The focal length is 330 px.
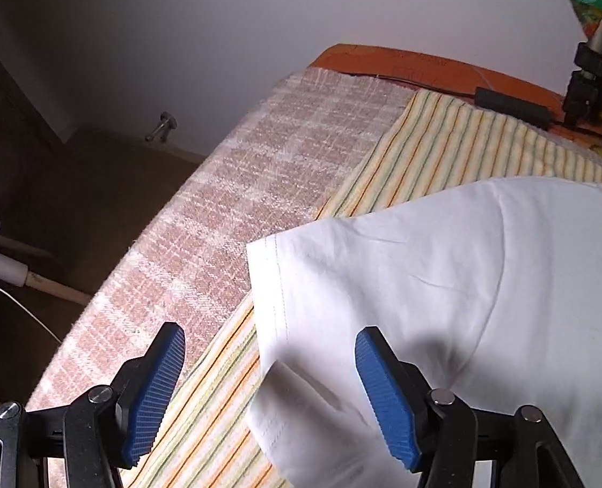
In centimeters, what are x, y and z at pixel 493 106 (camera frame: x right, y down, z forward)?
(16.4, -11.4, 22.4)

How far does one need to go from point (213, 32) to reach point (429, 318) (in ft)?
1.555

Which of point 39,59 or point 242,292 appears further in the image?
point 39,59

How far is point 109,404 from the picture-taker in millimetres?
63

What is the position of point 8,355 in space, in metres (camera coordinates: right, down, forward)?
(-0.834, 0.330, 0.627)

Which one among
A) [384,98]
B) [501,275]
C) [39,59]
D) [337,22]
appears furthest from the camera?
[39,59]

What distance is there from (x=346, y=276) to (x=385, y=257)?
24mm

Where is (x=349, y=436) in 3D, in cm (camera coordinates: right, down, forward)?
(2.4, 8.9, 13.3)

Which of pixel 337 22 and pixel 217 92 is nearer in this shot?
pixel 337 22

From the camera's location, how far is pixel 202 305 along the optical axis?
188 millimetres

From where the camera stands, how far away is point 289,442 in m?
0.133

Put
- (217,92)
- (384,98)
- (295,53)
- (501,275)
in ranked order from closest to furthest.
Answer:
(501,275) → (384,98) → (295,53) → (217,92)

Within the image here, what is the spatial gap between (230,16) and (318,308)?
16.13 inches

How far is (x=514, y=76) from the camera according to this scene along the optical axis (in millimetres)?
248

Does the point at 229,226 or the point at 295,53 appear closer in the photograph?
the point at 229,226

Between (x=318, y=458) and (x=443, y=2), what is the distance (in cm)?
36.5

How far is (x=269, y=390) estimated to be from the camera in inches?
5.83

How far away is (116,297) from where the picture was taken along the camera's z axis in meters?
0.201

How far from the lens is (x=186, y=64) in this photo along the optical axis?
49.5 centimetres

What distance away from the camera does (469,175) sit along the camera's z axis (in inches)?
7.70

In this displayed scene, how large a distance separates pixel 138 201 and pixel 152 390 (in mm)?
812

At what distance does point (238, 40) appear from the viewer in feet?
1.314

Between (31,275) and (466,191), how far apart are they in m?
0.612
